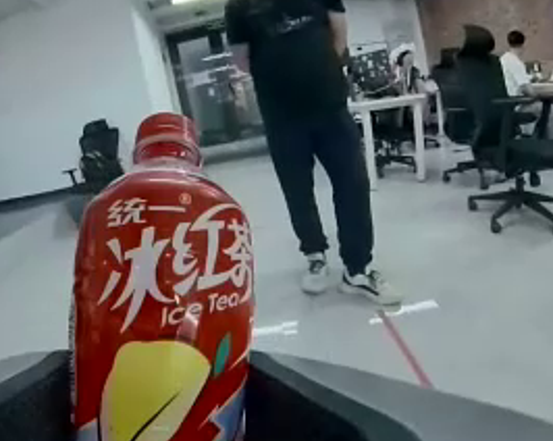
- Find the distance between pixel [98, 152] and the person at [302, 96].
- 252 cm.
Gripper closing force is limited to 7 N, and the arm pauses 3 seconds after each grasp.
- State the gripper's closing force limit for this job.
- The closing force is limited to 7 N.
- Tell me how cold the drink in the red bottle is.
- Can't tell from the photo.
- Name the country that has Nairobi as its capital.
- Kenya.
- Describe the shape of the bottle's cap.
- Short and cylindrical.
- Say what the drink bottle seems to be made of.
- Plastic, by the look of it.
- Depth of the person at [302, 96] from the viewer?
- 120 cm.
